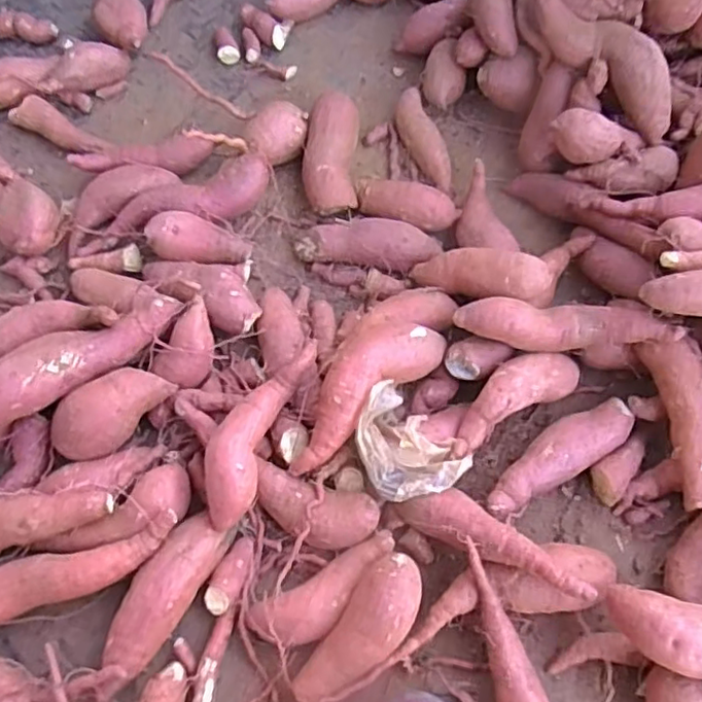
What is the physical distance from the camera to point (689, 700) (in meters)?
0.444

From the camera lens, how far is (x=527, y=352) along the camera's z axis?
565 millimetres

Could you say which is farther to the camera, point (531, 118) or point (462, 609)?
point (531, 118)

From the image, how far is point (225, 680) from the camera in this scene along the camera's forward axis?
0.492 m

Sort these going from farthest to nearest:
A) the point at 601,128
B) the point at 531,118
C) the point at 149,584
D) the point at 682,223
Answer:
the point at 531,118
the point at 601,128
the point at 682,223
the point at 149,584

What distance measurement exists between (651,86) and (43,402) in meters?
0.609

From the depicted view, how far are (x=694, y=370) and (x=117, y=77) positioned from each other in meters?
0.688

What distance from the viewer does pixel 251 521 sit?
0.528 metres

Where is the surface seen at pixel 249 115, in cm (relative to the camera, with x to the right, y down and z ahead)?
(-10.8, -25.0, 69.7)

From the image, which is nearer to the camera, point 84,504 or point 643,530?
point 84,504

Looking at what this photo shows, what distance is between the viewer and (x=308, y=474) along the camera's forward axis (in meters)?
0.531

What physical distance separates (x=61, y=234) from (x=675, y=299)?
1.864 feet

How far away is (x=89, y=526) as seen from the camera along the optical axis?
0.499 metres

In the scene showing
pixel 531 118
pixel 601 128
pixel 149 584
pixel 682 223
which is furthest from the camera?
pixel 531 118

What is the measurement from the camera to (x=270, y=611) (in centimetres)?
48.4

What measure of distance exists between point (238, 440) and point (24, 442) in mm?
195

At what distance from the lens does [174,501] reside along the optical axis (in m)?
0.508

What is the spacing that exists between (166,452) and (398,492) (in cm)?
19.4

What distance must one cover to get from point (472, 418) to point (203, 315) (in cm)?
24.6

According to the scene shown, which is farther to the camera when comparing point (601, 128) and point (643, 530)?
point (601, 128)

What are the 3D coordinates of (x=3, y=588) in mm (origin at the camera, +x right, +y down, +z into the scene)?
(-253, 173, 478)

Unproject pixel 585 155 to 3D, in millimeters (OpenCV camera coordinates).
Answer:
(224, -187, 628)

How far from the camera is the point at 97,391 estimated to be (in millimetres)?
522
